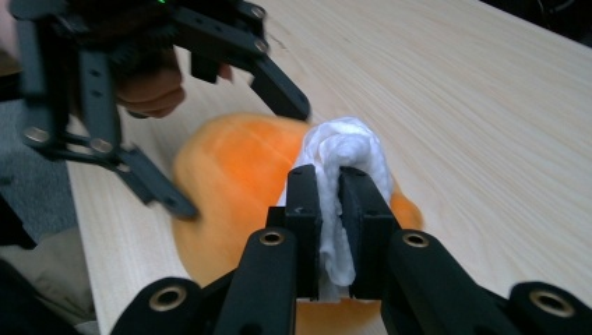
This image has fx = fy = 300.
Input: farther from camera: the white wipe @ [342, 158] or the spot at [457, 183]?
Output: The spot at [457, 183] sits farther back.
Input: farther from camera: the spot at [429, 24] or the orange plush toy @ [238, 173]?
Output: The spot at [429, 24] sits farther back.
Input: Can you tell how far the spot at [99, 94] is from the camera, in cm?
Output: Approximately 13.0 centimeters.
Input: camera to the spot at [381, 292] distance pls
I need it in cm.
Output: Looks like 7.5 centimeters.
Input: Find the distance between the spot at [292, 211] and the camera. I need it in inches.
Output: 2.9 inches.
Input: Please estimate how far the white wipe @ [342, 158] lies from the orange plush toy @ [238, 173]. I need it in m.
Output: Roughly 0.043 meters.
